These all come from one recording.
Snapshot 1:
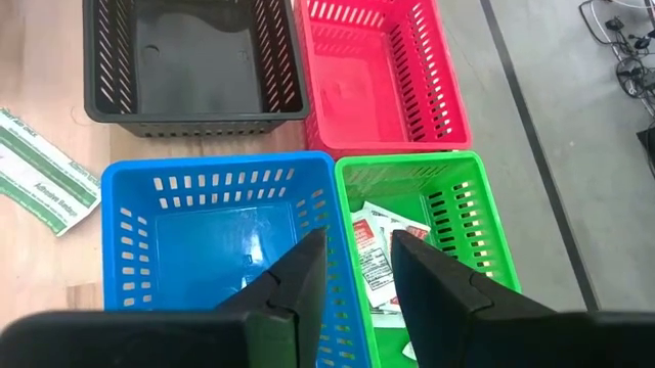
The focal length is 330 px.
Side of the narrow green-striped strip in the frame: left.
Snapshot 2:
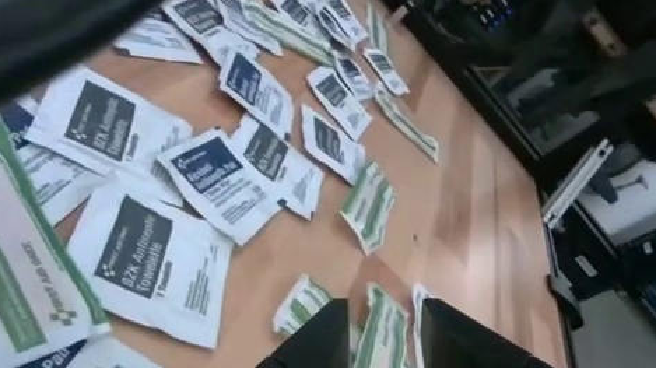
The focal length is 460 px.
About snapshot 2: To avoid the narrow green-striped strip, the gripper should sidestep right.
